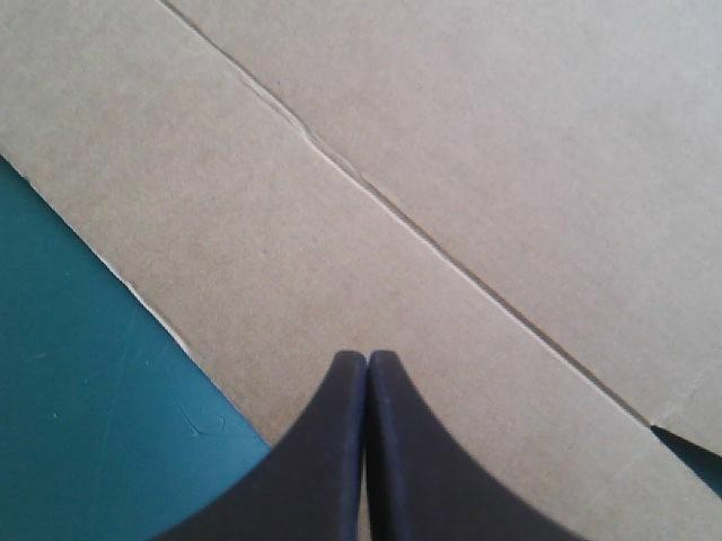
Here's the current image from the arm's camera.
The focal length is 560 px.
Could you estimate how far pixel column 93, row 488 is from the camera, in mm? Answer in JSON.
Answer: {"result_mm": 202}
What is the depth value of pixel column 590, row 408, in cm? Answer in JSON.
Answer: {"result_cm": 20.5}
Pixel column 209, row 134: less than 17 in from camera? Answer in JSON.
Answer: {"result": true}
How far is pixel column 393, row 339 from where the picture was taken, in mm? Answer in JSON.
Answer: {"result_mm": 214}
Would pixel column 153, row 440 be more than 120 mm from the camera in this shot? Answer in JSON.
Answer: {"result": true}
